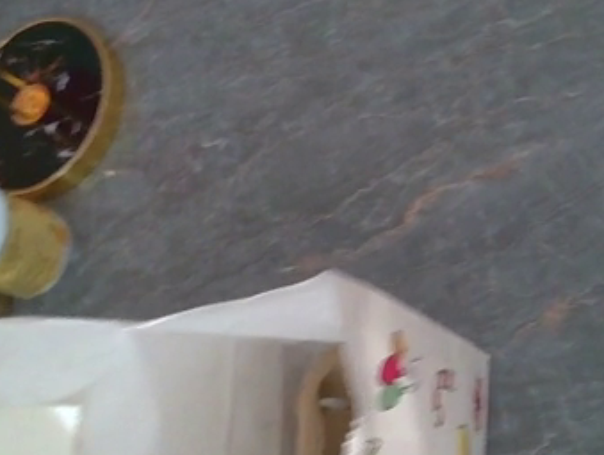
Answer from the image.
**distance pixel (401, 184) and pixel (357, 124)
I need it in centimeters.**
5.9 centimeters.

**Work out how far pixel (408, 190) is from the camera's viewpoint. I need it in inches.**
18.3 inches.

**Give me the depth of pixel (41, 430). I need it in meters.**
0.233 meters.

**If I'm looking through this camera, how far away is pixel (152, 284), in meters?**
0.529 meters.

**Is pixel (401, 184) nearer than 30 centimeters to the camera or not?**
No.

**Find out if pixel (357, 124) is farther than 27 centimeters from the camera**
Yes.

